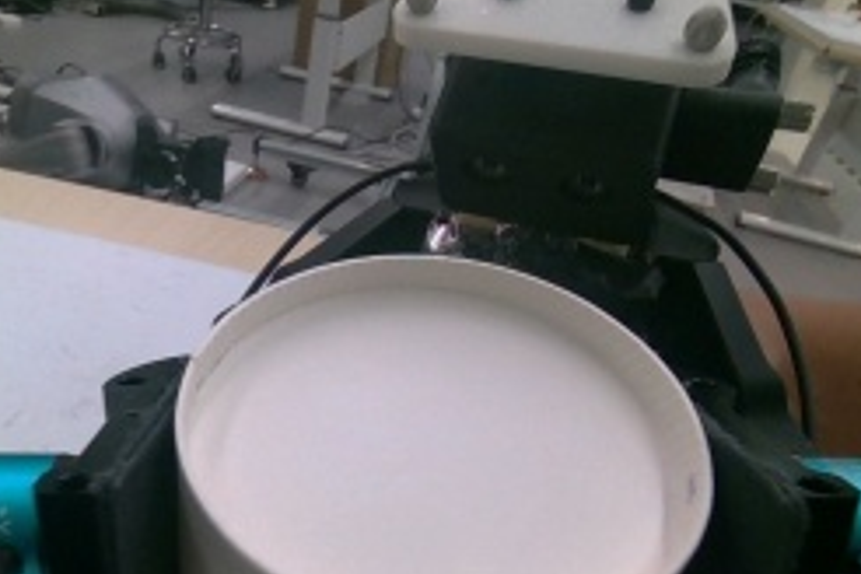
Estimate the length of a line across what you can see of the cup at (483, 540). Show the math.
True size ≈ 5.4 cm
Edge pixels: (183, 540), (701, 540)
Size in the image = 701 - 183 = 518 px
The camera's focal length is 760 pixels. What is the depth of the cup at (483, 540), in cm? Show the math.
Distance from the camera = focal length · true size / size in the image = 760 · 5.4 / 518 = 7.9 cm
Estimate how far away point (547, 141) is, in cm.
13.2
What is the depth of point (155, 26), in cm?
359.5
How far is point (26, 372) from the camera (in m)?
0.36
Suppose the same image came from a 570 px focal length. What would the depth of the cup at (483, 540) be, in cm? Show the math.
Distance from the camera = focal length · true size / size in the image = 570 · 5.4 / 518 = 5.9 cm
